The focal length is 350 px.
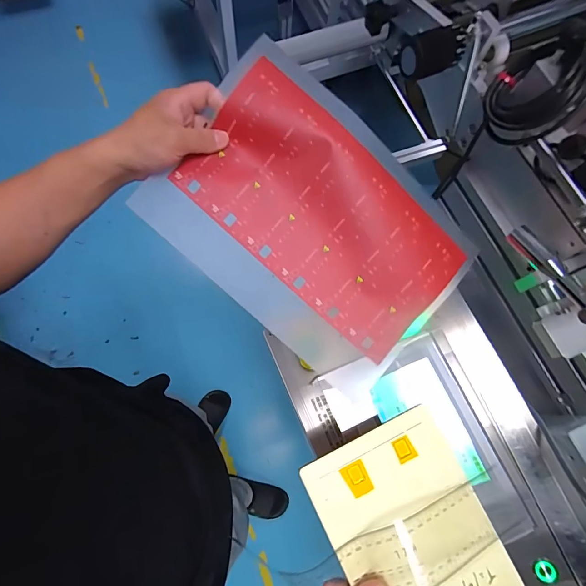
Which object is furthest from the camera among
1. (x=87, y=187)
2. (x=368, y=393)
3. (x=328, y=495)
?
(x=368, y=393)

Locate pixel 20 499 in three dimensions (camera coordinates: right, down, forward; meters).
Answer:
(-0.251, 0.191, 0.303)

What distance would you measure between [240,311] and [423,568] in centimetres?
141.8

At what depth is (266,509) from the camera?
1181mm

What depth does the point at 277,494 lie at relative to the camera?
124.6 centimetres

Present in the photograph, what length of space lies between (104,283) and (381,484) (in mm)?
1531

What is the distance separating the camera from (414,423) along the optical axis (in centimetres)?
33.7

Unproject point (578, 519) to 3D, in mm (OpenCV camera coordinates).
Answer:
(308, 246, 389)

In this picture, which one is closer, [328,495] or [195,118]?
[328,495]

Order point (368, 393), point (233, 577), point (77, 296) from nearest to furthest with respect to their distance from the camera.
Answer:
point (368, 393)
point (233, 577)
point (77, 296)

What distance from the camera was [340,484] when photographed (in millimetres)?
314

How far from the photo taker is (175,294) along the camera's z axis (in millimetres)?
1606

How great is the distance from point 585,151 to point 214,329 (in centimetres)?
149.1

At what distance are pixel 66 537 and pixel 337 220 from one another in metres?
0.409

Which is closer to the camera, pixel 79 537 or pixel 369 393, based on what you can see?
pixel 79 537

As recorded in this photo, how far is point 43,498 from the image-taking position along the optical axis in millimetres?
312

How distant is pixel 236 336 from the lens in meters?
1.671

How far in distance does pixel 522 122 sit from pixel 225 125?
0.275 meters

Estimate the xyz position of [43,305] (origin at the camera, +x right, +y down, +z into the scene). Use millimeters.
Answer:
(-1055, 51, 1439)

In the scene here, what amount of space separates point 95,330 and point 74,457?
4.260 feet

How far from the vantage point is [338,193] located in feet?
1.255

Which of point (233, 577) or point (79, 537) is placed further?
point (233, 577)

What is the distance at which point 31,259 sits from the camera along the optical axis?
36.2 centimetres
